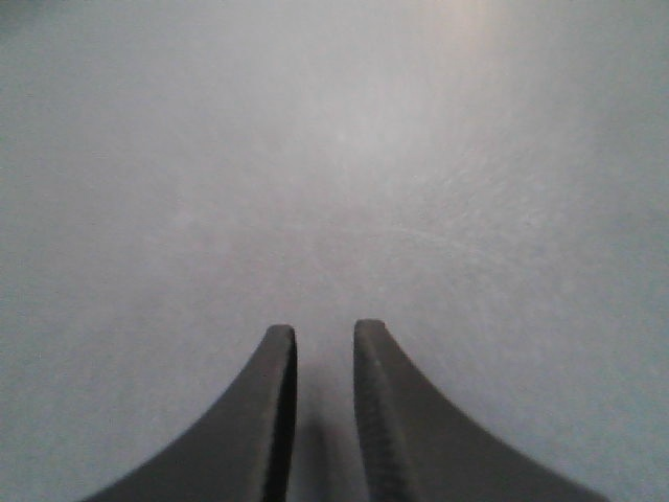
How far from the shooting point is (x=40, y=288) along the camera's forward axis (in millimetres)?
187

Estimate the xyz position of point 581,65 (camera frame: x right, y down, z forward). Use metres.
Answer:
(0.094, -0.059, 0.189)

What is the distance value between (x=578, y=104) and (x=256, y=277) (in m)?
0.12

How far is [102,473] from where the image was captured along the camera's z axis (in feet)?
0.46

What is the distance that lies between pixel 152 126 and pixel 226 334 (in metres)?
0.12

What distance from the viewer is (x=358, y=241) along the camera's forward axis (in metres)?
0.17

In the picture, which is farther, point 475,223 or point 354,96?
point 354,96

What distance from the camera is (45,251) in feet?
0.65

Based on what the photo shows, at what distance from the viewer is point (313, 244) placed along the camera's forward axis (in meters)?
0.17

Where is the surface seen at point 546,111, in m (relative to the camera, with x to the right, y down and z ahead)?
(0.077, -0.041, 0.180)

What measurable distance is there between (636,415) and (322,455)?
75 mm

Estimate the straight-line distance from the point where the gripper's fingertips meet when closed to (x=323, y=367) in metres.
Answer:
0.02

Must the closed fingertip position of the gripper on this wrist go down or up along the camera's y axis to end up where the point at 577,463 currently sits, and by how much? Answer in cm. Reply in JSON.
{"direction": "down", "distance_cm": 2.4}

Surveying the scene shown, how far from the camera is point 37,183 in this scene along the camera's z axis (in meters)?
0.22

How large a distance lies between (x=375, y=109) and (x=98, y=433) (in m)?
0.15

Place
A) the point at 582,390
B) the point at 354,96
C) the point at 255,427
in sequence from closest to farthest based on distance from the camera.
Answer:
the point at 255,427 → the point at 582,390 → the point at 354,96

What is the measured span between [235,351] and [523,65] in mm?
148

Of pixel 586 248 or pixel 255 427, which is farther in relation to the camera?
pixel 586 248

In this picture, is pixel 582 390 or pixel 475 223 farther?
pixel 475 223

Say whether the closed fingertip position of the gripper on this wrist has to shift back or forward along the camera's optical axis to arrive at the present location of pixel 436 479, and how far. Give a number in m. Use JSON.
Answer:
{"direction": "back", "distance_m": 0.060}

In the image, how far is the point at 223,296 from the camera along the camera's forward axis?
0.17m

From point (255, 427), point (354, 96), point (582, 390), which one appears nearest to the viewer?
point (255, 427)

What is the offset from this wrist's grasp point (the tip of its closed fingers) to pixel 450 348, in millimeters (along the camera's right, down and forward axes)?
(34, 3, 21)

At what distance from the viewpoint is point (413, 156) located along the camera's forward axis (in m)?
0.18

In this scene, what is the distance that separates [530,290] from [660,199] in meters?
0.05

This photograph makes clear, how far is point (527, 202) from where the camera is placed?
0.523 feet

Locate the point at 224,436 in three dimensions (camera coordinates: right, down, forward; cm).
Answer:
(-1.4, 2.9, 7.2)
